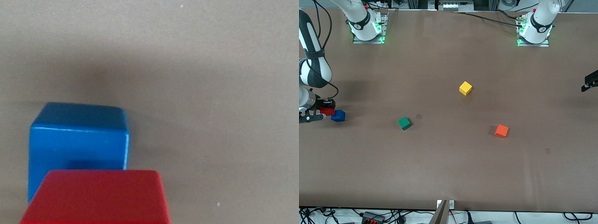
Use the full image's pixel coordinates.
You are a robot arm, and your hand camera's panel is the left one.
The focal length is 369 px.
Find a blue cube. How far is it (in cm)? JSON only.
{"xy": [80, 149], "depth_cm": 18.4}
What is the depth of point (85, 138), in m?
0.183
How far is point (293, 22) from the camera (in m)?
0.218
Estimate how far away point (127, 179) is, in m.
0.158
